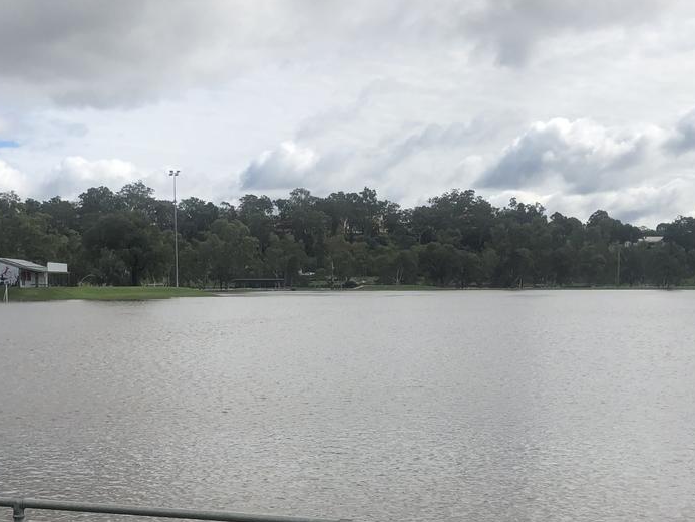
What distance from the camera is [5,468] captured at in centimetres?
1292

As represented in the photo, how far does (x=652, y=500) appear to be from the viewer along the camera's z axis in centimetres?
1195

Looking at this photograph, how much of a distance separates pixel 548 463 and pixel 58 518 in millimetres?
7825

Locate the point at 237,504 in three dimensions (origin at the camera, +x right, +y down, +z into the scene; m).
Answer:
(-1.51, 3.31, 11.26)

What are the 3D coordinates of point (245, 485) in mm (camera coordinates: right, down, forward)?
(-1524, 3318, 12240)

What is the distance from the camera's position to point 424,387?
73.6ft

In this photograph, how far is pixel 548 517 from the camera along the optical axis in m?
11.0

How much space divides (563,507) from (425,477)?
219 centimetres

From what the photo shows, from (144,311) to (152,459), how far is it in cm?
5055

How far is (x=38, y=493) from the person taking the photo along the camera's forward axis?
452 inches

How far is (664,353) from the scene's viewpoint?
32496 mm

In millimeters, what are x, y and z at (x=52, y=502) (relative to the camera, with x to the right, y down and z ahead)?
(-1852, 1518, 5098)

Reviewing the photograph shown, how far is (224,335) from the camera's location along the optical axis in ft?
131

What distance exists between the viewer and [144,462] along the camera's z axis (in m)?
13.6

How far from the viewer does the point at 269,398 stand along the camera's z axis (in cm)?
2065

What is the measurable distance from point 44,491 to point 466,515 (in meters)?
5.91

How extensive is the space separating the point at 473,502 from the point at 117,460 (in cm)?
595

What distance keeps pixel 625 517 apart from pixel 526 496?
1.38 m
